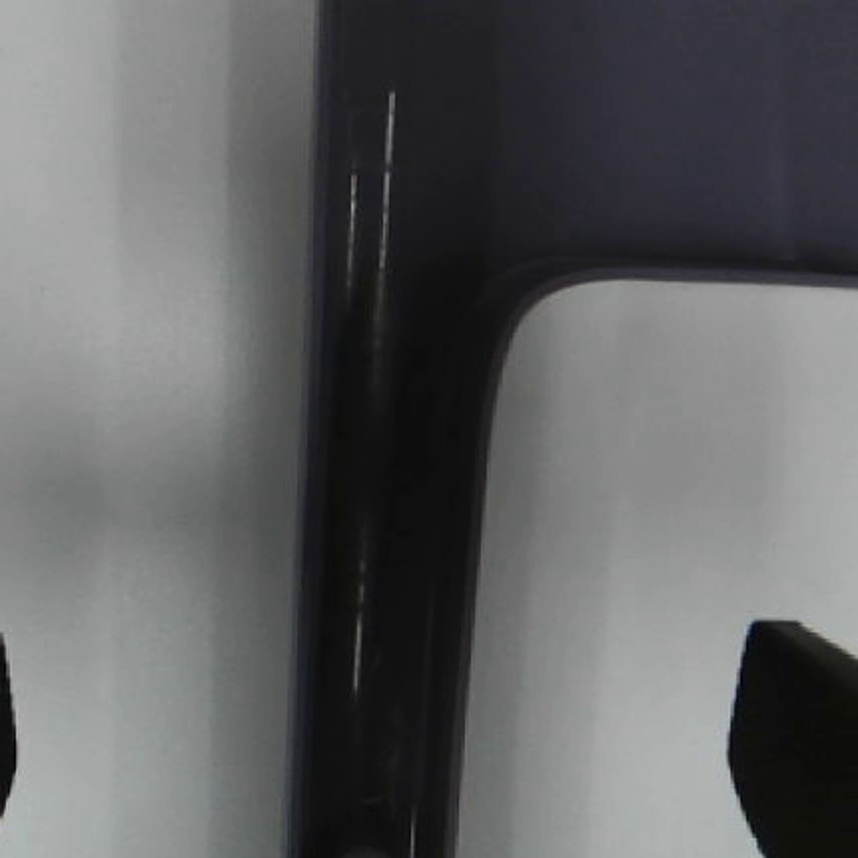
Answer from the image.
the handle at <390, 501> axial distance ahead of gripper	0.06 metres
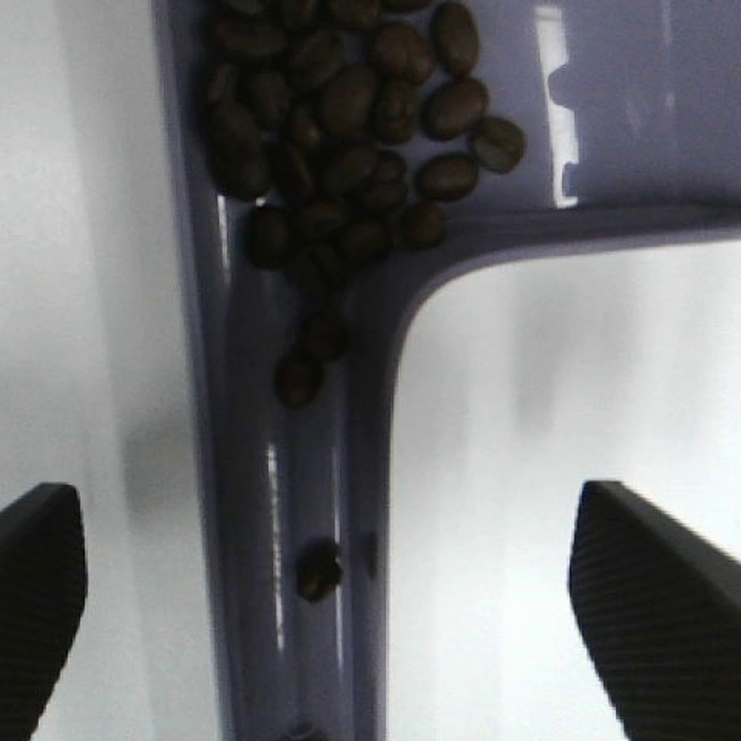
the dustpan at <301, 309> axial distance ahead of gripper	0.04 metres
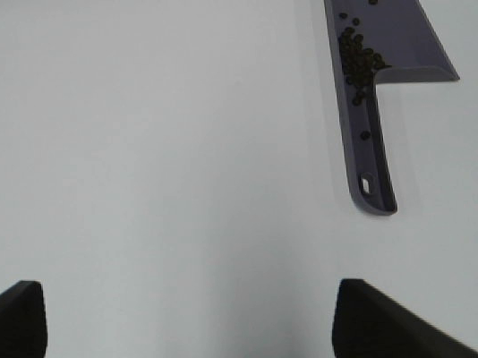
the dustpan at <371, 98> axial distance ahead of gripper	0.32 metres
